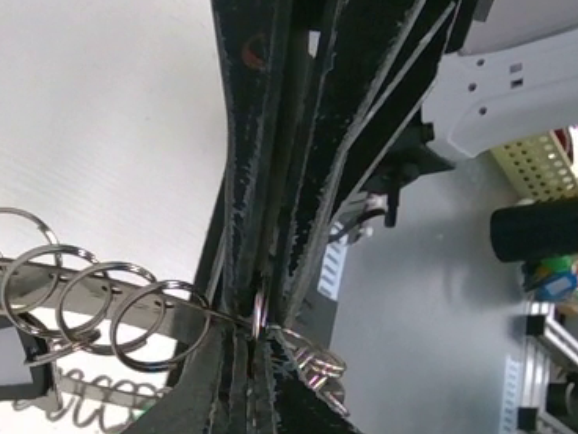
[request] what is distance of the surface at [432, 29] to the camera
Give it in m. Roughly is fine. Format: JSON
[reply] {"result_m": 0.16}
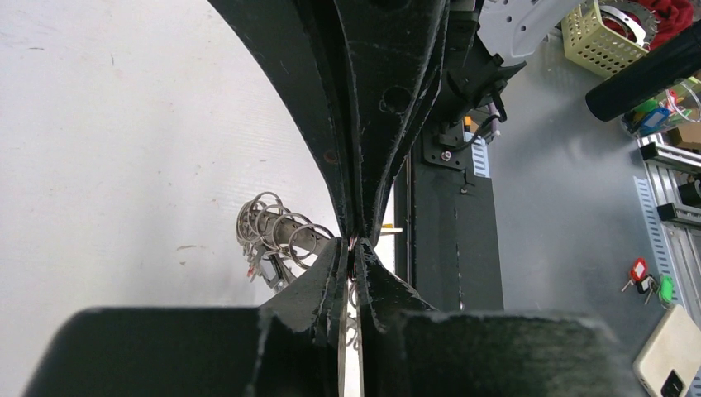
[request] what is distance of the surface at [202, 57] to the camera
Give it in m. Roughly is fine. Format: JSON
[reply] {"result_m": 0.44}
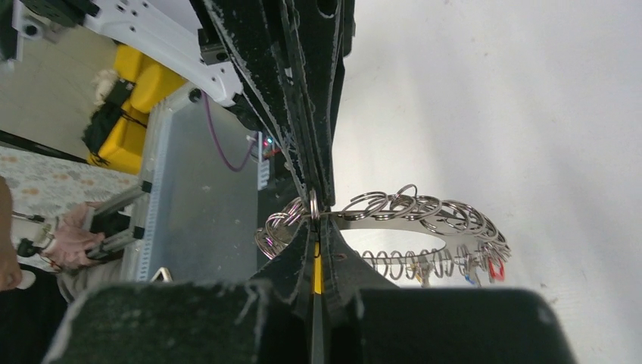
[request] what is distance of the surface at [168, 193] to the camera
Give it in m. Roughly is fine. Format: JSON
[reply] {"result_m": 0.79}
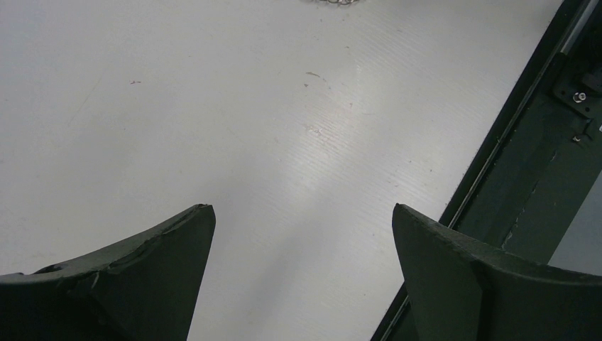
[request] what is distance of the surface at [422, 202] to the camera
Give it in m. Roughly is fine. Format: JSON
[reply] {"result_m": 0.39}
